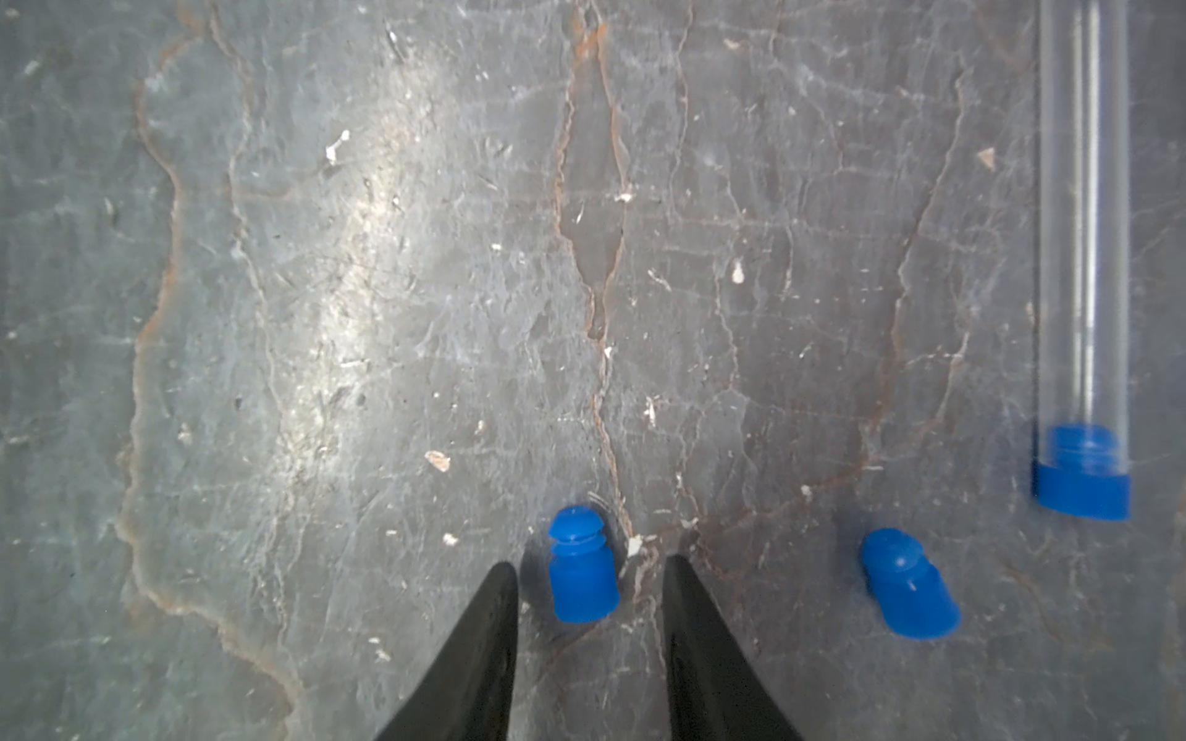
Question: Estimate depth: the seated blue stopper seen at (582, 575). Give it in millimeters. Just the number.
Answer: 97

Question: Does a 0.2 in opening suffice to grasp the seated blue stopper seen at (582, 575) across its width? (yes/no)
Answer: No.

